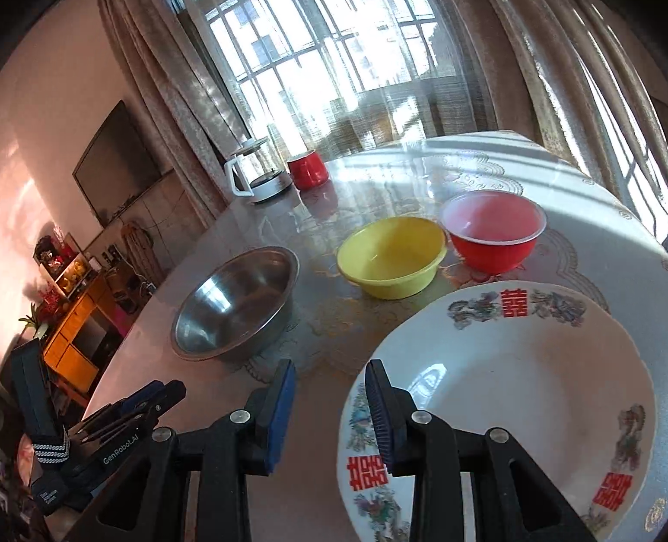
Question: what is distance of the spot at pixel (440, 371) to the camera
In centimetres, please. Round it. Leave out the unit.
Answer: 16

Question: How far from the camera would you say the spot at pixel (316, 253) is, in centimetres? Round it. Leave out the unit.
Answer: 39

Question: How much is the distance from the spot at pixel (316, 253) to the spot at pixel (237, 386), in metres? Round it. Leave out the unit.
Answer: 0.22

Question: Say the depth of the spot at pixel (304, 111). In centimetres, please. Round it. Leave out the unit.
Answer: 99

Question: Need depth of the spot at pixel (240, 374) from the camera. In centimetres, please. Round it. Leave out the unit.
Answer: 25

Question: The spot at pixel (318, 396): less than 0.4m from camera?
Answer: yes

